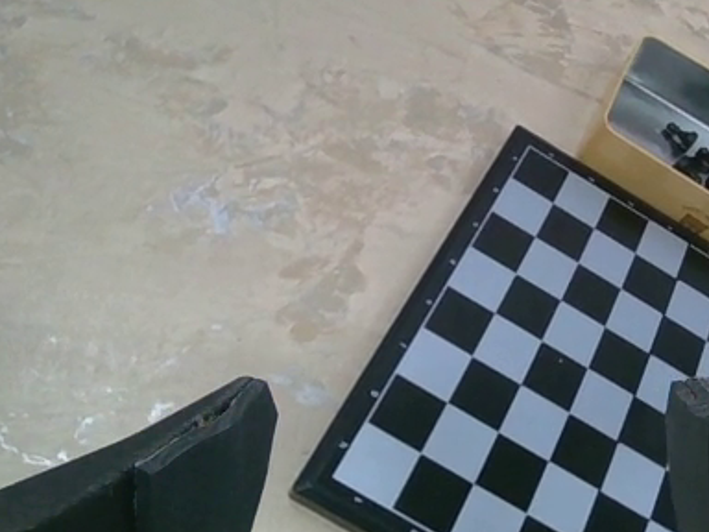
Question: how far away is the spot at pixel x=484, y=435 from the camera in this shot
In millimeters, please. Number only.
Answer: 416

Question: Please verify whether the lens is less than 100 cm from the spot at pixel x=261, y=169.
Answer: Yes.

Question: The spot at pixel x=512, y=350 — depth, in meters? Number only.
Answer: 0.442

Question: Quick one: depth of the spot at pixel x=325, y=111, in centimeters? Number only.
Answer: 52.0

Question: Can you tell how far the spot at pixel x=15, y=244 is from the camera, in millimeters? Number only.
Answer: 441

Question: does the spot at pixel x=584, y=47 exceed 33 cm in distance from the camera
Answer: Yes.

